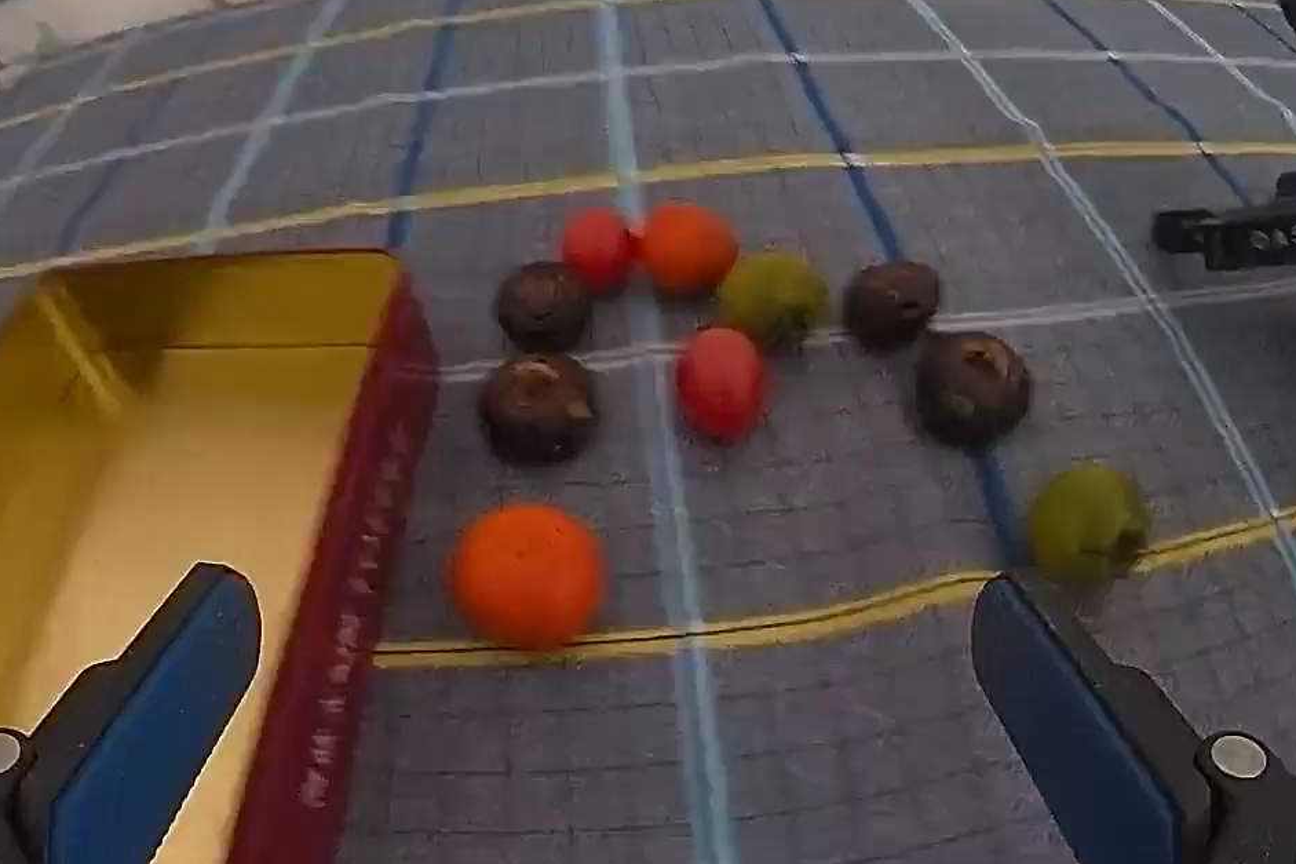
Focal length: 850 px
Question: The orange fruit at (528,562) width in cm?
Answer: 4.3 cm

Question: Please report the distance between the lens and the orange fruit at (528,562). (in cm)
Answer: 22.6 cm

